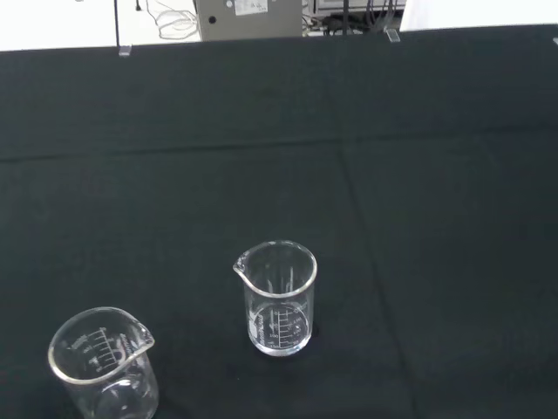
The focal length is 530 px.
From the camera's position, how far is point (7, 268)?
1.957 ft

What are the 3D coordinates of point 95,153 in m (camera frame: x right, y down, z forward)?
(-0.260, -0.080, 0.750)

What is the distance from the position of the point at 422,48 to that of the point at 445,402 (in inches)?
27.14

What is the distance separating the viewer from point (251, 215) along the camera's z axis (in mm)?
654

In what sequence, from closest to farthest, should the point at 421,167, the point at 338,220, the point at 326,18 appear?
the point at 338,220 → the point at 421,167 → the point at 326,18

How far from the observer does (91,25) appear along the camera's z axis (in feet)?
9.481

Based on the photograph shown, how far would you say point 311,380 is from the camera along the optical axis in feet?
1.609

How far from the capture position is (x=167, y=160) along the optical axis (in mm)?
737

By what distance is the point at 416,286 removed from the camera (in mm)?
570

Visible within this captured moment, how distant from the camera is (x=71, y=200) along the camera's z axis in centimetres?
67.8

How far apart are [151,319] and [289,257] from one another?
16.2 centimetres

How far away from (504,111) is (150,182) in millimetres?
537

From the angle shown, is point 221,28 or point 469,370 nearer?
point 469,370

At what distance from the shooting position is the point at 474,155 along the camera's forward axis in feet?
2.417

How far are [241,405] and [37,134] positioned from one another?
52.8cm

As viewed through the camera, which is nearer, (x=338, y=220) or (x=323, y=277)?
(x=323, y=277)

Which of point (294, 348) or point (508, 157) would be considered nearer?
point (294, 348)

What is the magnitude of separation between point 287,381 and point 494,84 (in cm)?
63.2

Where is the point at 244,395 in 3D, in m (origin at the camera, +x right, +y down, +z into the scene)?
(-0.033, 0.166, 0.480)

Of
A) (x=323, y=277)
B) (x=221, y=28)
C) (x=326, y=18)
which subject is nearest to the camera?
(x=323, y=277)

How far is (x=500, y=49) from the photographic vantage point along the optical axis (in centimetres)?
96.3

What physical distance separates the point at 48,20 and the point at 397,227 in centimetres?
270.5

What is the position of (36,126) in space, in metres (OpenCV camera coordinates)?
(-0.365, -0.126, 0.801)
